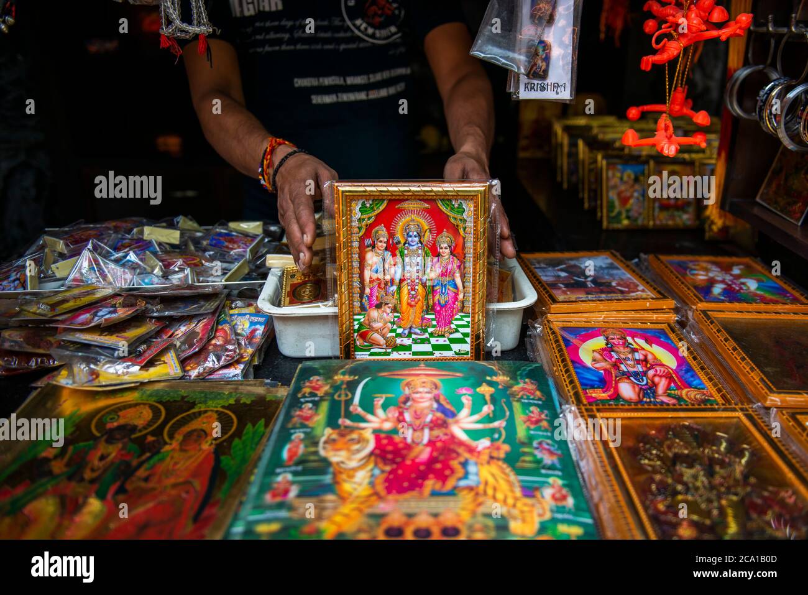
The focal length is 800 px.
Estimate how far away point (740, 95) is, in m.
1.11
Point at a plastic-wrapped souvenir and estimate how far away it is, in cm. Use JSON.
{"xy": [127, 376], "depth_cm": 80.2}
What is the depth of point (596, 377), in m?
0.81
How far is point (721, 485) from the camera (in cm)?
68.6
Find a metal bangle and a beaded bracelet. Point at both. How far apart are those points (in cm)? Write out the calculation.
Metal bangle: at (766, 104), depth: about 99.4 cm
Beaded bracelet: at (268, 161), depth: about 95.7 cm
Gap in the image plane: about 61.7 cm
Depth gap = 99.4 - 95.7 = 3.7 cm
Distance = sqrt(gap in the image plane^2 + depth gap^2) = sqrt(61.7^2 + 3.7^2) = 61.8 cm
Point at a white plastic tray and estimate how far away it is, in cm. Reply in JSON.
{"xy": [325, 324], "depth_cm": 86.3}
